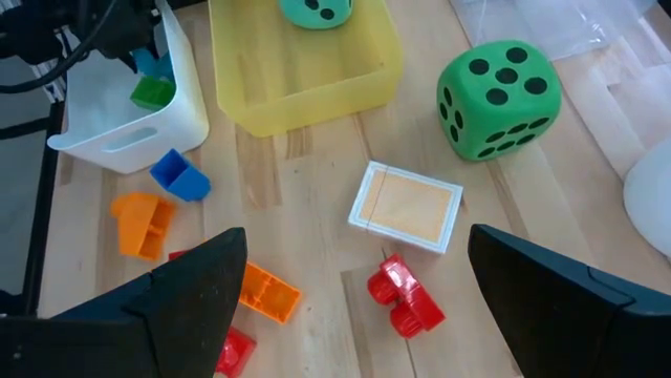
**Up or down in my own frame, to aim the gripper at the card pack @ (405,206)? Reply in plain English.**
Move the gripper down.

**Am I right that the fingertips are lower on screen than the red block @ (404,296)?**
No.

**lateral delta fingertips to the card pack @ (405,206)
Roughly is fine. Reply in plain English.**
Just about 5cm right.

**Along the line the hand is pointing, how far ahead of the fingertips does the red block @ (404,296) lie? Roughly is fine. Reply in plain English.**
About 13cm, forward only.

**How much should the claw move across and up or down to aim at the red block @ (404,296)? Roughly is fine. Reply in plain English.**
The move is 5cm right and 12cm down.

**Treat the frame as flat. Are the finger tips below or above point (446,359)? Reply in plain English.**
In the frame, the finger tips are above point (446,359).

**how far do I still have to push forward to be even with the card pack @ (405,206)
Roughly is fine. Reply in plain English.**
Still 19cm.

